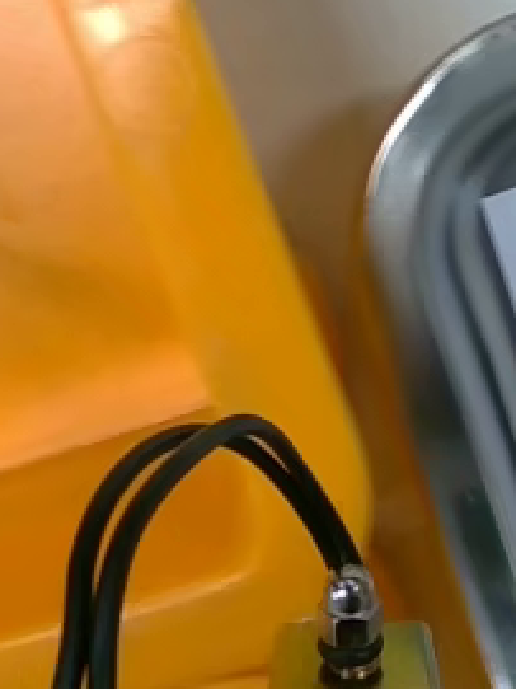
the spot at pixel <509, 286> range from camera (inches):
7.4
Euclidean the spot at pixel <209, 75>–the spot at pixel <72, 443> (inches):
4.2
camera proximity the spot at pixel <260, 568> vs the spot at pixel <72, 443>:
spot at pixel <260, 568>
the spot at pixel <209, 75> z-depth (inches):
4.8
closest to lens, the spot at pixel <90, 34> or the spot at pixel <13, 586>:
spot at pixel <90, 34>
